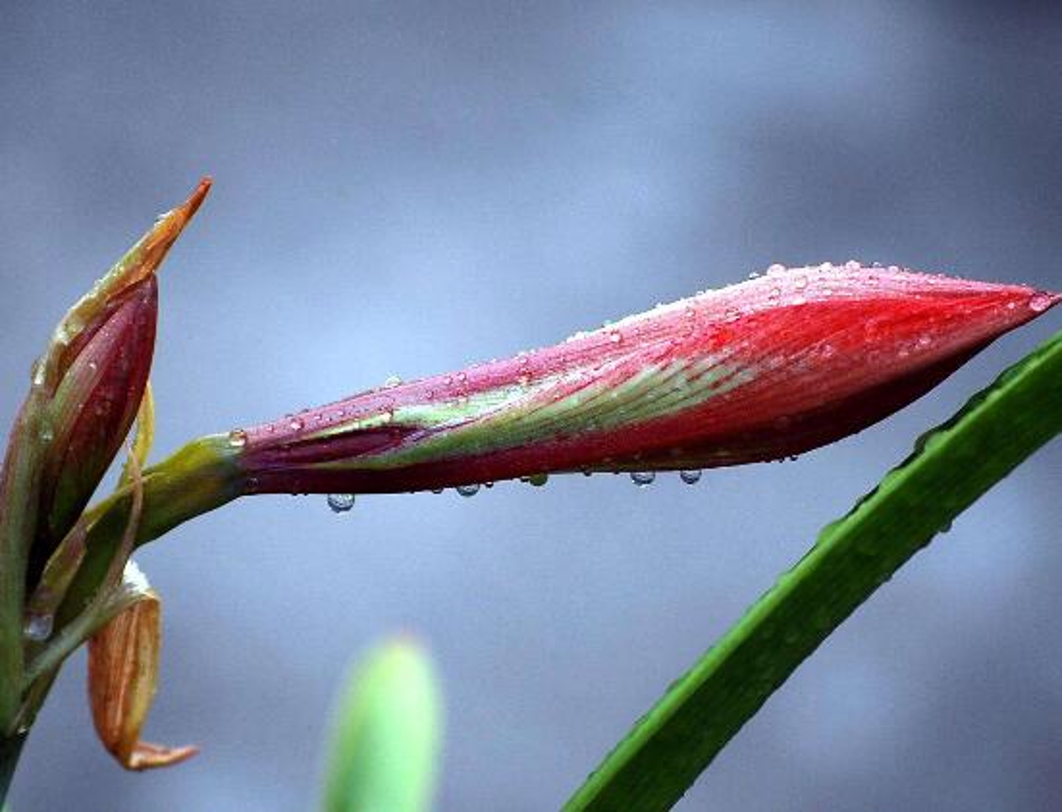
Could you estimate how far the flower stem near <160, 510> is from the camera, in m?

Roughly 0.289 m from the viewpoint.

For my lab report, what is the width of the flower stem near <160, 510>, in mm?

7 mm wide.

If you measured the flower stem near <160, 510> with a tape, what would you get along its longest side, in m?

Best guess, 0.030 m.

